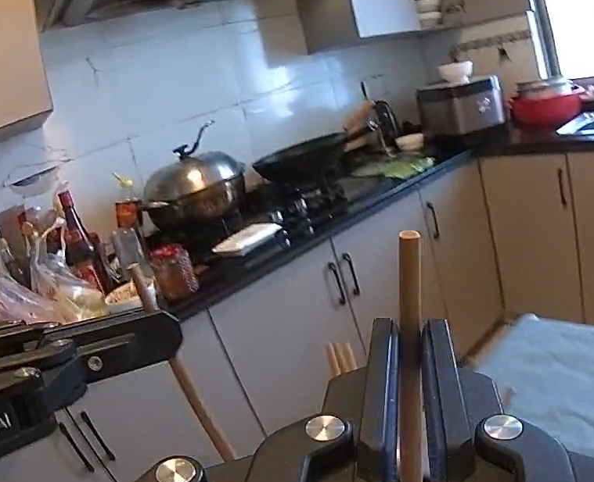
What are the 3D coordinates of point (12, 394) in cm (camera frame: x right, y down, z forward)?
(-7.7, 4.0, 10.5)

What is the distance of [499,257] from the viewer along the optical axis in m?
1.784

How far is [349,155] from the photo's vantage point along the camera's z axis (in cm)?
196.4

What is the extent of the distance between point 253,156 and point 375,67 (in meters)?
0.789

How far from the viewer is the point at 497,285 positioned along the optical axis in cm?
183.3

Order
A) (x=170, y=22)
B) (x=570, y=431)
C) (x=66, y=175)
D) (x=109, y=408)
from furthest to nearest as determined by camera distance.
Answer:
1. (x=170, y=22)
2. (x=66, y=175)
3. (x=109, y=408)
4. (x=570, y=431)

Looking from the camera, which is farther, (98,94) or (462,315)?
(462,315)

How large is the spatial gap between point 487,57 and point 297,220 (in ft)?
4.458

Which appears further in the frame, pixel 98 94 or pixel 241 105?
pixel 241 105

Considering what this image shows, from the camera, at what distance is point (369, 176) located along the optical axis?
160.2cm

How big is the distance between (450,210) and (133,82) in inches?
45.30

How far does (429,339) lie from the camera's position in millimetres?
111

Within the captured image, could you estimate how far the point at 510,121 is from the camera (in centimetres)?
177.9

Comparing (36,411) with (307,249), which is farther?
(307,249)

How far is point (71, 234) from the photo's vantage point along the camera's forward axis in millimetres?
1048

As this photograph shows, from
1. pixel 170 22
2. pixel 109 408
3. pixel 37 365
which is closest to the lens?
pixel 37 365

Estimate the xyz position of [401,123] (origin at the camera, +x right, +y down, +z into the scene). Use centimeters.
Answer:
(48.7, -55.9, 218.4)

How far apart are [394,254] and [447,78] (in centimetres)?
72.1

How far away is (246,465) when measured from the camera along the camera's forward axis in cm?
8.0

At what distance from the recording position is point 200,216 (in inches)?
49.14

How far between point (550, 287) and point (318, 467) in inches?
72.63

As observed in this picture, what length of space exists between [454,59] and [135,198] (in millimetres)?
1689

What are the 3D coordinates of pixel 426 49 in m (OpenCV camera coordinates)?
(0.633, -0.975, 2.236)
